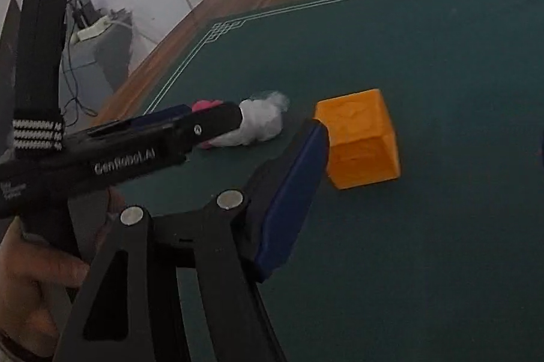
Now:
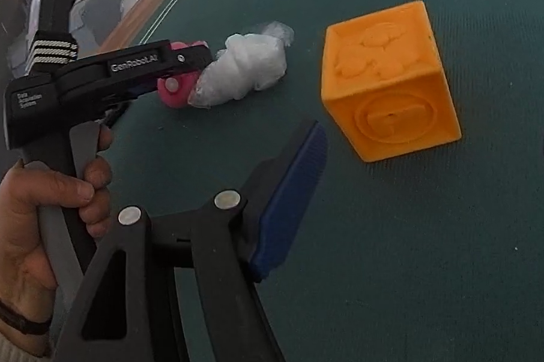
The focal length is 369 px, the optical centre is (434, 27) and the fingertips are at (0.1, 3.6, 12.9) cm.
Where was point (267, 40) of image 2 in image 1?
[270, 106]
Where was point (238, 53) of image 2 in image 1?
[247, 114]
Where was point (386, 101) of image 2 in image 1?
[350, 151]
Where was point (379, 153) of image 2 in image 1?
[348, 183]
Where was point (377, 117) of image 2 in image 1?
[346, 159]
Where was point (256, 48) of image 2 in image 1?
[261, 111]
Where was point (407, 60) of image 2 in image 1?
[365, 127]
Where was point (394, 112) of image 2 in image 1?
[355, 157]
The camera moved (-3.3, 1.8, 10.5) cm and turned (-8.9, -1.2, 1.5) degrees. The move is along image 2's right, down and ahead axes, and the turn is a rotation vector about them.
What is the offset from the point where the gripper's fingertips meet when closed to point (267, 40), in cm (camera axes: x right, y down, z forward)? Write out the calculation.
In image 1: (270, 106)
Lens distortion: too large to triangulate
Estimated depth ≈ 25.3 cm
Right of the camera ≈ -12.3 cm
Down from the camera ≈ 0.9 cm
Offset = (right, down, depth) - fingertips = (-12.3, 0.9, 25.3) - (0.1, 3.6, 12.9) = (-12.4, -2.7, 12.4) cm
Would closing now pinch that exact spot? no
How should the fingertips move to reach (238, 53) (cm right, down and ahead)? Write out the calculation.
In image 1: (247, 114)
Lens distortion: too large to triangulate
Estimated depth ≈ 23.1 cm
Right of the camera ≈ -13.7 cm
Down from the camera ≈ 1.8 cm
Offset = (right, down, depth) - fingertips = (-13.7, 1.8, 23.1) - (0.1, 3.6, 12.9) = (-13.8, -1.8, 10.2) cm
Would closing now pinch that exact spot? no
